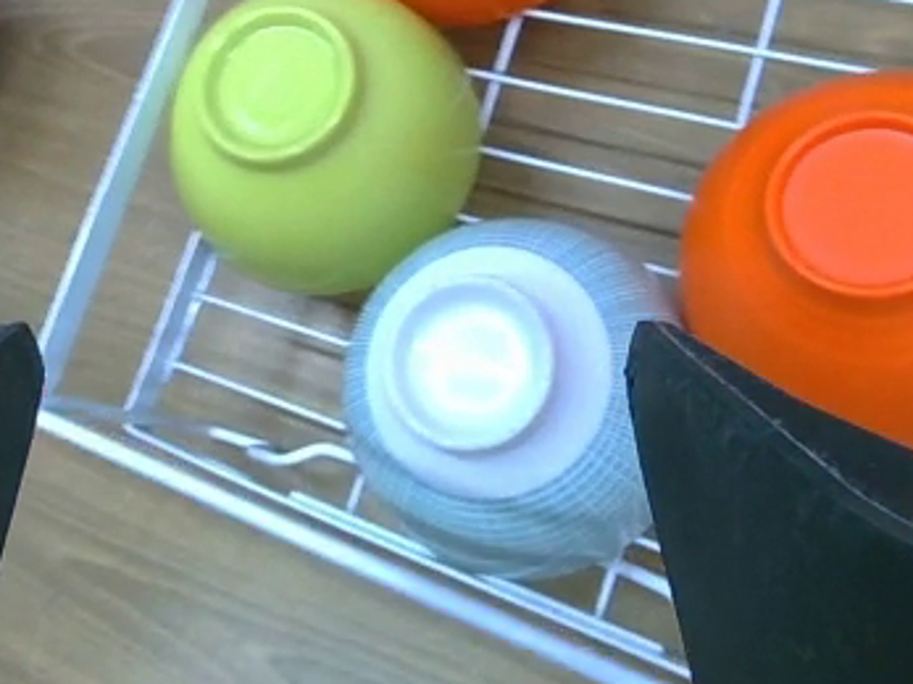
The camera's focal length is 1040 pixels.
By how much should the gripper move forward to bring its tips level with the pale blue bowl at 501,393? 5.7 centimetres.
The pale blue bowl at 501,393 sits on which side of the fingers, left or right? Right.
